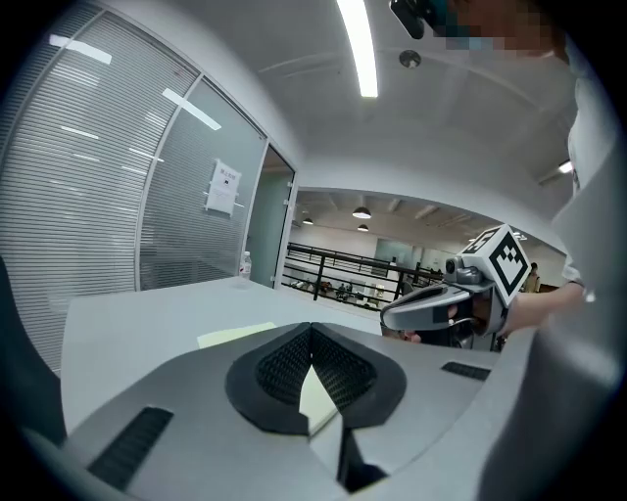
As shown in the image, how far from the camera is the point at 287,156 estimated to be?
2.081m

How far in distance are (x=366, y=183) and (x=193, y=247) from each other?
8.085ft

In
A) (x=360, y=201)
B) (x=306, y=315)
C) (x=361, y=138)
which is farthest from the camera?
(x=360, y=201)

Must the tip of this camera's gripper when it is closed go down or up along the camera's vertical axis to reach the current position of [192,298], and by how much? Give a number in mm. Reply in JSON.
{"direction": "down", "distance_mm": 164}

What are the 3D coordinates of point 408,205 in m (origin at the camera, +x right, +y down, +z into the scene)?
(3.350, -1.569, 4.449)

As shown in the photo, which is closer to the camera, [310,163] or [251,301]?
[251,301]

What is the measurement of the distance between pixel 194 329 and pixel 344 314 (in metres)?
0.666

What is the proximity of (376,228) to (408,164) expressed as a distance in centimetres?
370.4

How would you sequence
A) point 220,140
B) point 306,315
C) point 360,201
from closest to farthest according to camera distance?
point 306,315, point 220,140, point 360,201

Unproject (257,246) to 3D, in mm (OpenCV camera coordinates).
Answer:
(-893, -87, 2379)

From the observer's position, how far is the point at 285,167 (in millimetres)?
2304

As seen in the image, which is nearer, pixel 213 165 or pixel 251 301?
pixel 251 301

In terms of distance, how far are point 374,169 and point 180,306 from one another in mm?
2774

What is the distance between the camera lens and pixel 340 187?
2.337 meters

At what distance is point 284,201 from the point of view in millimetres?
2465

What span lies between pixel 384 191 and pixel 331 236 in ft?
12.403

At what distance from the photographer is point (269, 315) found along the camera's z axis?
1.968ft

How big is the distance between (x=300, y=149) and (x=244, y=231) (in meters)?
1.846

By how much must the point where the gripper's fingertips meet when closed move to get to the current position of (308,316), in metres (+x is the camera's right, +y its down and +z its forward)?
(-0.021, 0.253, 0.548)

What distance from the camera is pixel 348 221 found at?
5.472m

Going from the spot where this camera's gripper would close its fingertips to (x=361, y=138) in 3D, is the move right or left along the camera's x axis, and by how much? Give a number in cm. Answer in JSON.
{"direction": "right", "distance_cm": 89.8}

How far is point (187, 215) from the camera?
3.307ft

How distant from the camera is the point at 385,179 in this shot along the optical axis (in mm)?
2079

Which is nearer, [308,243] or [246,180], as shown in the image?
[246,180]

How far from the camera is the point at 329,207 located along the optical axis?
222.21 inches

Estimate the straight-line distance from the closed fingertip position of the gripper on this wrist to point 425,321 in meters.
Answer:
0.111

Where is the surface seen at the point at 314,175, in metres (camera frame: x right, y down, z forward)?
(0.075, -1.366, 2.487)
